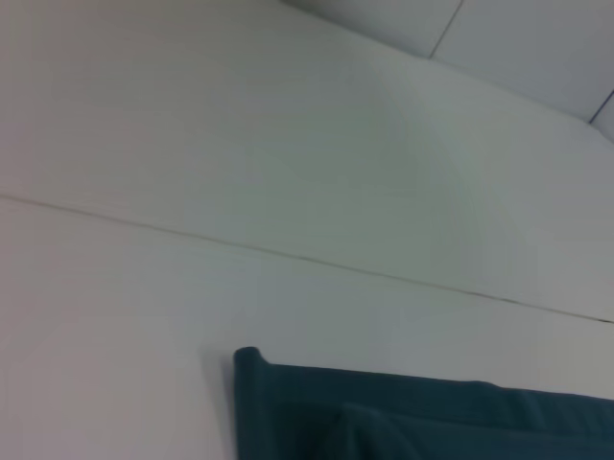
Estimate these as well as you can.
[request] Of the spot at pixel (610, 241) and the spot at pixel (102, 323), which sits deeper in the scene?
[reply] The spot at pixel (610, 241).
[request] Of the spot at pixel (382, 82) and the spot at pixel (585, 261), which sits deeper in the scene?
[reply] The spot at pixel (382, 82).
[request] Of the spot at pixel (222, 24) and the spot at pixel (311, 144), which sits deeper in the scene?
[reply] The spot at pixel (222, 24).
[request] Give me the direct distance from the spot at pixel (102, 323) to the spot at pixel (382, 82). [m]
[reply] 0.589 m.
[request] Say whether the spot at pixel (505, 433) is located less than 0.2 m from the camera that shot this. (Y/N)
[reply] N.
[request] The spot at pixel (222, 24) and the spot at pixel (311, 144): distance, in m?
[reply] 0.240 m.
